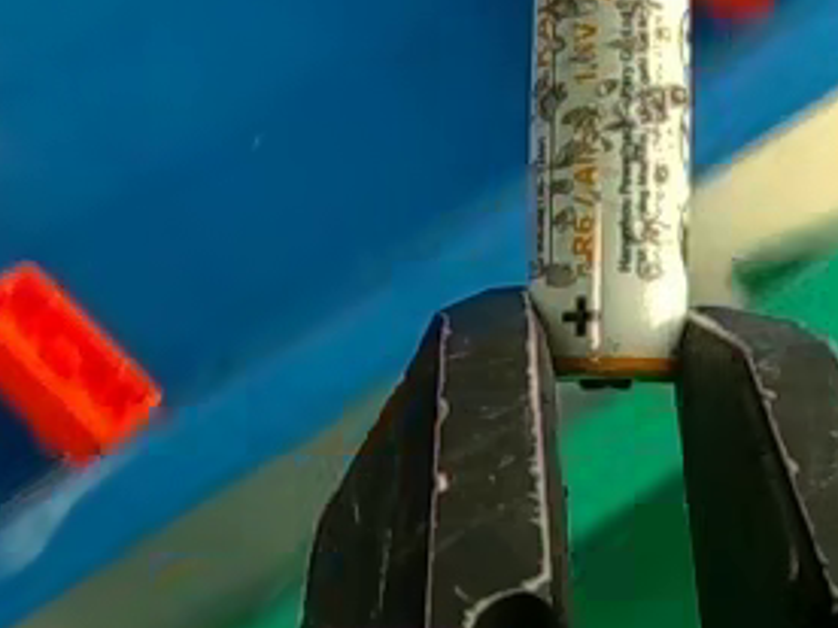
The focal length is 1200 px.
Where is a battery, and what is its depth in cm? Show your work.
Position in the image: (614, 107)
Edge pixels: (532, 110), (690, 110)
Size in the image = 690 − 532 = 158 px
Physical size ≈ 1.5 cm
Distance = focal length × physical size / size in the image = 1200 × 1.5 / 158 = 11.4 cm
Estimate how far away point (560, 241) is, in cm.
10.7
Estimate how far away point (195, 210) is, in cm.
19.5
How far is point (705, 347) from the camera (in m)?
0.100
